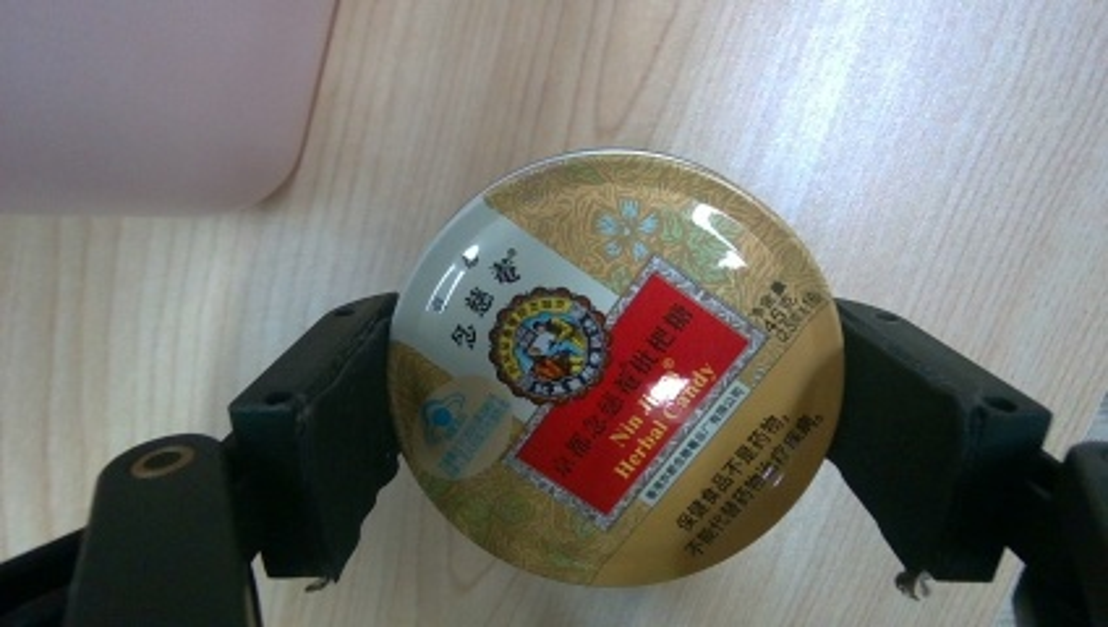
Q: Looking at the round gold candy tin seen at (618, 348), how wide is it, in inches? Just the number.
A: 2.7
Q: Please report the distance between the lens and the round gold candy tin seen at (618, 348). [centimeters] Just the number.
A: 8.2
